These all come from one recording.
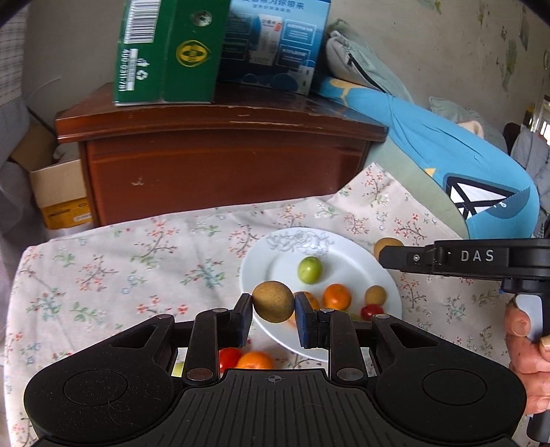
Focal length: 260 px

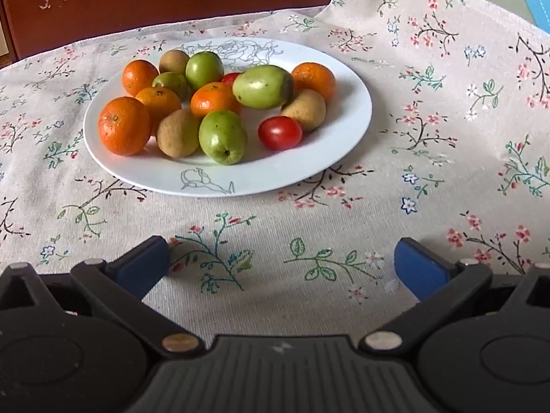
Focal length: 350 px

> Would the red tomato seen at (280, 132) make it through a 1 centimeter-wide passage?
no
